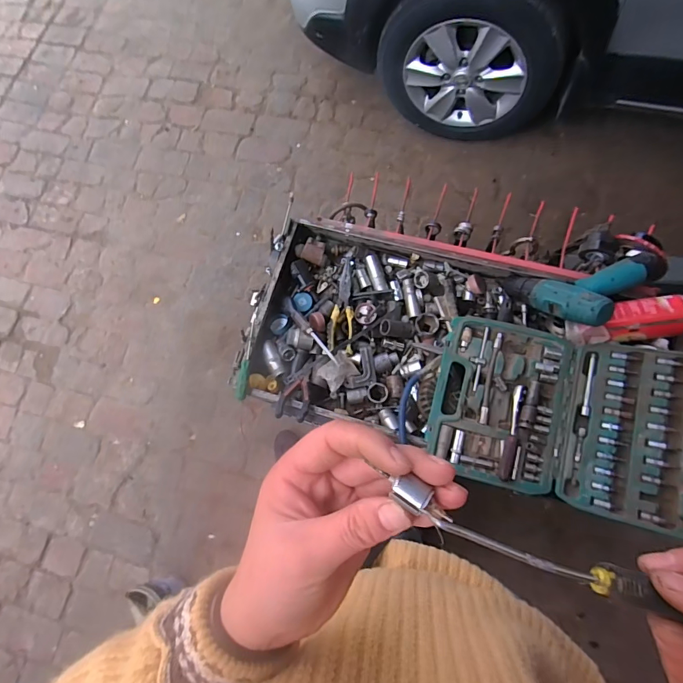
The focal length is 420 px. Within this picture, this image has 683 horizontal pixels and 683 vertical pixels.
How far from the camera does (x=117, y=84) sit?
1976 mm

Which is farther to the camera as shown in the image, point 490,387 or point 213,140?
point 213,140

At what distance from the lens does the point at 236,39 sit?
1.89 metres

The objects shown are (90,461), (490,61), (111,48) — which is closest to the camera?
(490,61)

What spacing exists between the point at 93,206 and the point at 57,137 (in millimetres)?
445

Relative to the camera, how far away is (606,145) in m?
1.47

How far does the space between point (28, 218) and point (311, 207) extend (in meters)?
1.24

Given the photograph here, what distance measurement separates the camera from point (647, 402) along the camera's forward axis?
0.60 meters

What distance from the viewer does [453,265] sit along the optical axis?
778mm

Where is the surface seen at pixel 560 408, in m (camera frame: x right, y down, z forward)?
(0.334, 0.102, 0.640)

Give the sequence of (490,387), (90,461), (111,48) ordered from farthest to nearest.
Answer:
(111,48)
(90,461)
(490,387)

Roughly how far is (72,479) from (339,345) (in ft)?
3.99

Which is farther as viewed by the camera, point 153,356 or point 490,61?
point 153,356

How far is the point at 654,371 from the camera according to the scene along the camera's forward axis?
0.60 m

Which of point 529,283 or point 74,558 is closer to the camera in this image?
point 529,283

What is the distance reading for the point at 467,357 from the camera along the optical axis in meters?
0.68

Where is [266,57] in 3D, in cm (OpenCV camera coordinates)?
(-32.6, -123.4, 182.7)

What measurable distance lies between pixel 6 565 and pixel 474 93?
7.141ft

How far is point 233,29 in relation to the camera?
75.04 inches

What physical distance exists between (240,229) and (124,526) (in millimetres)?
1133

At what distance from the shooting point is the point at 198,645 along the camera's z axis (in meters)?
0.22

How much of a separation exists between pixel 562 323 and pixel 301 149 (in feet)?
4.38

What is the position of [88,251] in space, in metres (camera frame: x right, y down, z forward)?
(-1.038, -0.370, 1.727)
